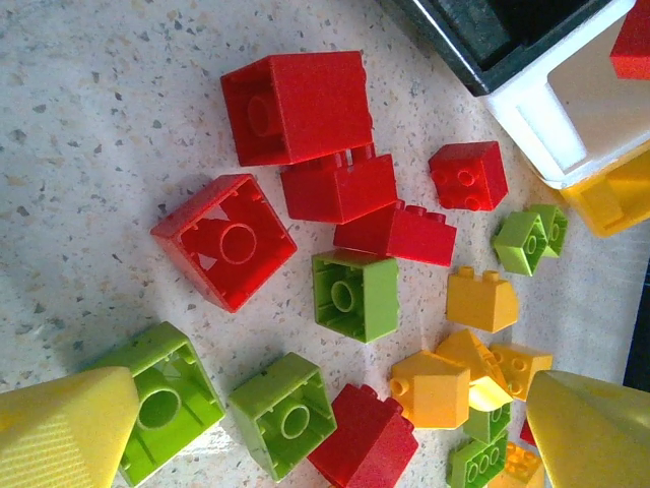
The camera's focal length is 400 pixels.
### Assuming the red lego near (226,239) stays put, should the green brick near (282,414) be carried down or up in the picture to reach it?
up

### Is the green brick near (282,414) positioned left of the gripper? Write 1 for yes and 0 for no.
1

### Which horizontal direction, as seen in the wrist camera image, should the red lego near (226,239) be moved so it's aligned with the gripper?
right

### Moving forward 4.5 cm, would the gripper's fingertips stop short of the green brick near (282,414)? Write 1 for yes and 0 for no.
0

